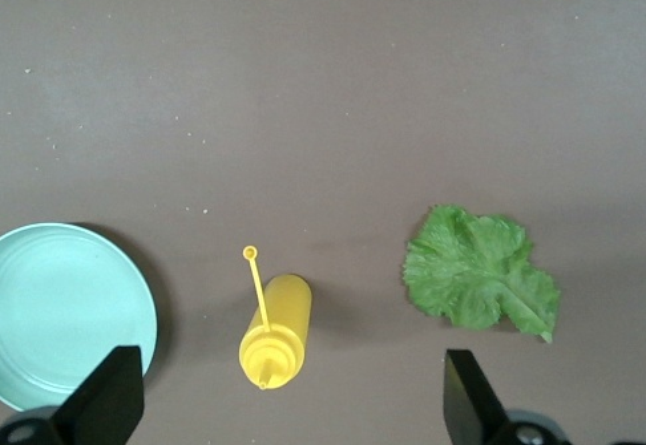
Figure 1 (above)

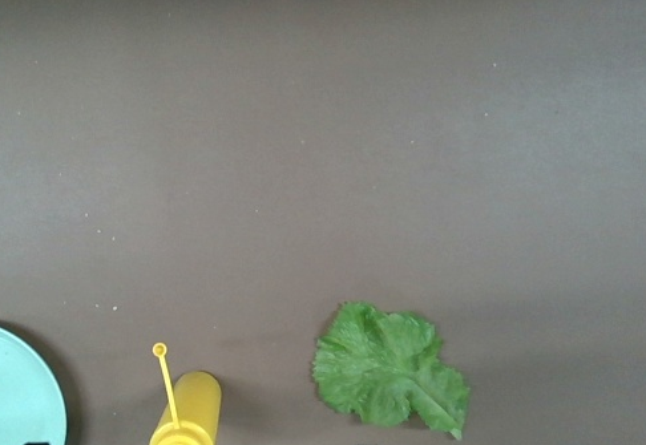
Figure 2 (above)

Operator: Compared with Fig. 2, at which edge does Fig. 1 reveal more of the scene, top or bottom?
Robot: Bottom.
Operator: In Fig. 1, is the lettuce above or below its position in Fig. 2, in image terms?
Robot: Above.
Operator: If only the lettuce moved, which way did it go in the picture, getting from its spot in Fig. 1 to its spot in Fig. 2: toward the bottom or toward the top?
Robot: Toward the bottom.
